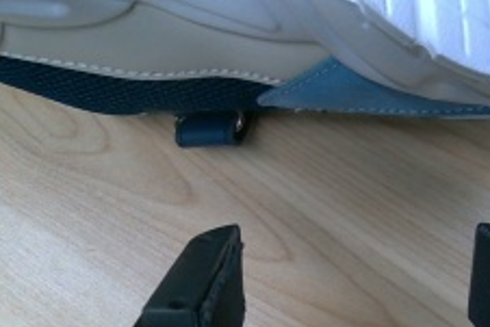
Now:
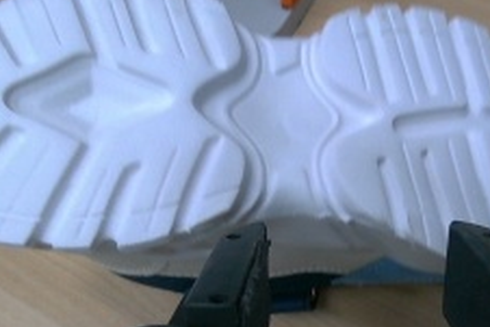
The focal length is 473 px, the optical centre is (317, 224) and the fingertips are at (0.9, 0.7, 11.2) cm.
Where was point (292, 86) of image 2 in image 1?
out of view
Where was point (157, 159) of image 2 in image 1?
out of view
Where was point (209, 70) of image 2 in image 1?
out of view
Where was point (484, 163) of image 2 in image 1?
out of view
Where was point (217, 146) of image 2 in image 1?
out of view
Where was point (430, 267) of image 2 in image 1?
[396, 81]
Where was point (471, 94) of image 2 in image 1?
out of view
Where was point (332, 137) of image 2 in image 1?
out of view
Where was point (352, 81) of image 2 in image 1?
out of view
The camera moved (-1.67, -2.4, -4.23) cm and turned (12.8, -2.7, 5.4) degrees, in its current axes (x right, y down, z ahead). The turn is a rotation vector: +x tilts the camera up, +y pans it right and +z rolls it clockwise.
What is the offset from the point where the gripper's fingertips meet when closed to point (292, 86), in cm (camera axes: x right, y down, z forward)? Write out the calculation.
Same point in image 1: out of view, so can't triangulate
Depth by eye ≈ 14.7 cm
Right of the camera = (x - centre x) × depth / focal length = (292 - 317) × 14.7 / 473 = -0.8 cm
Down from the camera = (y - centre y) × depth / focal length = (86 - 224) × 14.7 / 473 = -4.3 cm
Offset = (right, down, depth) - fingertips = (-0.8, -4.3, 14.7) - (0.9, 0.7, 11.2) = (-1.7, -5.0, 3.5) cm
If I closed now, would that point be between the fingertips? no
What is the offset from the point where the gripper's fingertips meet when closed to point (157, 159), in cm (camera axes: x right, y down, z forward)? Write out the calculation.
Same point in image 1: out of view, so can't triangulate
Depth by eye ≈ 11.9 cm
Right of the camera = (x - centre x) × depth / focal length = (157 - 317) × 11.9 / 473 = -4.0 cm
Down from the camera = (y - centre y) × depth / focal length = (159 - 224) × 11.9 / 473 = -1.6 cm
Offset = (right, down, depth) - fingertips = (-4.0, -1.6, 11.9) - (0.9, 0.7, 11.2) = (-4.9, -2.3, 0.7) cm
If I closed now, would that point be between the fingertips? no
